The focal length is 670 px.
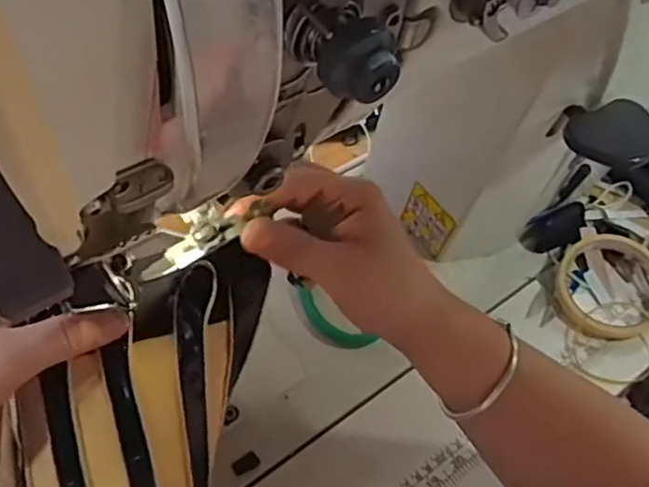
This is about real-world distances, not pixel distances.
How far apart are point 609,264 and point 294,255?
363mm

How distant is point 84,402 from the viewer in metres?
0.319

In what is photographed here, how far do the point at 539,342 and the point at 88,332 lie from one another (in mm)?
369

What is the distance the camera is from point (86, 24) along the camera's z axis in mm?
150

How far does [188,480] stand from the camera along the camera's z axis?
1.115 ft

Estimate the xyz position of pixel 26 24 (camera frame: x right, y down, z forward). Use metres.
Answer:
(-0.061, -0.045, 0.139)

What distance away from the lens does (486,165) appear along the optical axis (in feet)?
1.571

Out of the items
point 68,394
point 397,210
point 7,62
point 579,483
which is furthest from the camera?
point 397,210

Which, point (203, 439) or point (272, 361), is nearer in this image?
point (203, 439)

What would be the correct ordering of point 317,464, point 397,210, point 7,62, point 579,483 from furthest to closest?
point 397,210, point 317,464, point 579,483, point 7,62

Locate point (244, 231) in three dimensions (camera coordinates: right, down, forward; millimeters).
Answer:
(-38, -5, 320)

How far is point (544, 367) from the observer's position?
385 mm

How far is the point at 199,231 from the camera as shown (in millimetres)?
317

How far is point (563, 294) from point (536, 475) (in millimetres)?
211

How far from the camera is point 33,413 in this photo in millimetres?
319

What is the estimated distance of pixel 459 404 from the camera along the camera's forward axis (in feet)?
1.257

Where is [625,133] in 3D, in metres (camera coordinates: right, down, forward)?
(0.185, -0.067, 0.413)

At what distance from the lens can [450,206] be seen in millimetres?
525

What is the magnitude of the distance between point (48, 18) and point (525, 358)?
1.045ft

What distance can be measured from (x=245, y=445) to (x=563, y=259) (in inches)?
12.33

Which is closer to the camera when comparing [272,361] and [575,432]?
[575,432]

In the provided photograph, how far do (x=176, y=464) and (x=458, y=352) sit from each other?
0.160 metres

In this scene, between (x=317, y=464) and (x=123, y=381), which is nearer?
(x=123, y=381)
